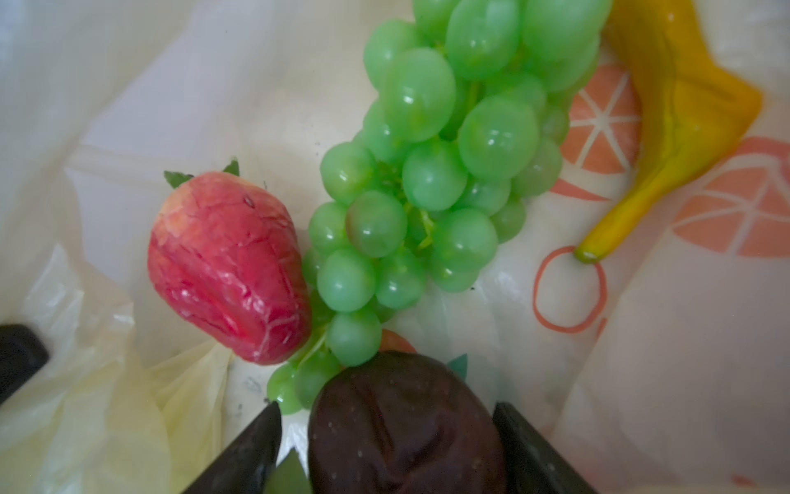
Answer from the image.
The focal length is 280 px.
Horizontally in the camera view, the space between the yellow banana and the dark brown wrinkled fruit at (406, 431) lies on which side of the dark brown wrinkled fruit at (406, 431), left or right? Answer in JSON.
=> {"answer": "right"}
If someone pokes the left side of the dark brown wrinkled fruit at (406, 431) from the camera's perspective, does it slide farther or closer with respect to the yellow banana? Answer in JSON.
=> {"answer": "closer"}
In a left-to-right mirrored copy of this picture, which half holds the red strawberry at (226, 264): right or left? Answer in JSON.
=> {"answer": "right"}
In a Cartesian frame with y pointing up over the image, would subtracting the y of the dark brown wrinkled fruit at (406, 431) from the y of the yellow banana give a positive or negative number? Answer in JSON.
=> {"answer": "positive"}
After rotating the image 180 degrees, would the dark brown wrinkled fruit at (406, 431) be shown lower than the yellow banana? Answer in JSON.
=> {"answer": "no"}
